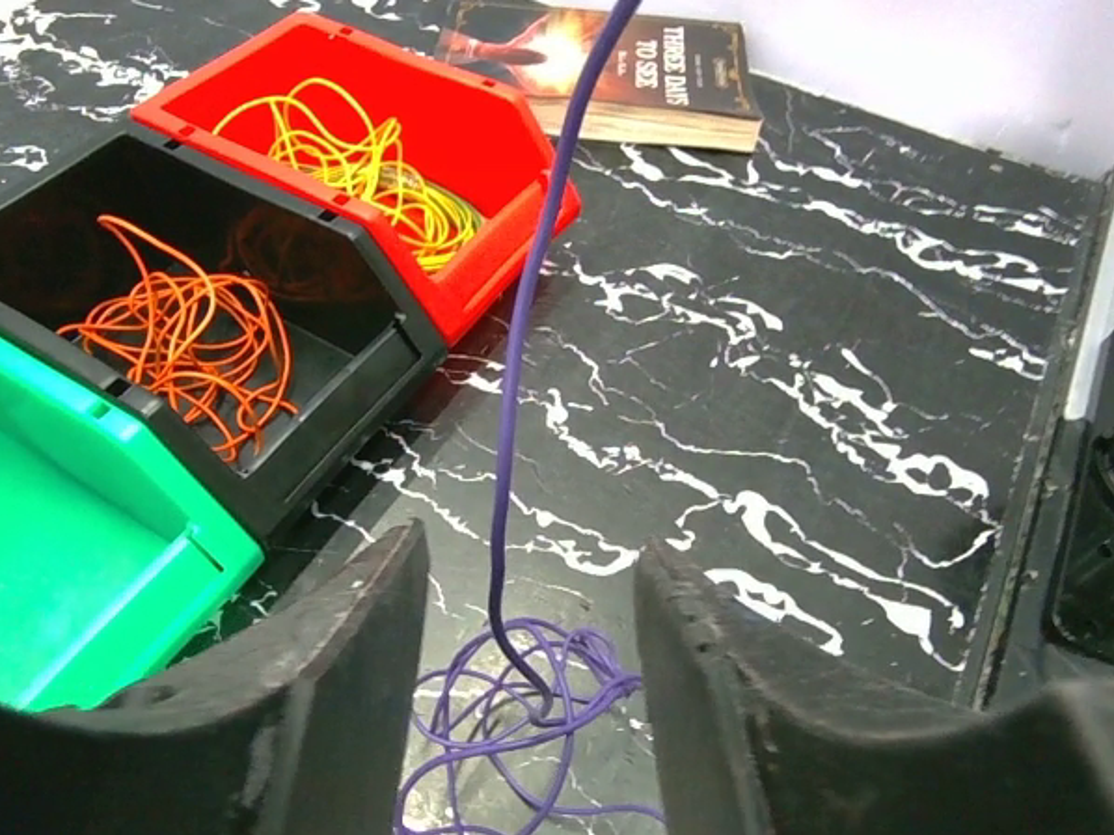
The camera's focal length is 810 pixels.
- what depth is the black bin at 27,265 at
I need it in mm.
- 349 mm
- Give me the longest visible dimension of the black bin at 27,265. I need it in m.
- 0.183 m
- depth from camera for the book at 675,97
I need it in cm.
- 50.6 cm
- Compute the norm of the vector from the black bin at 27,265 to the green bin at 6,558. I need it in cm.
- 12.8 cm
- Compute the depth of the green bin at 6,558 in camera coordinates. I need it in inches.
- 12.7 in
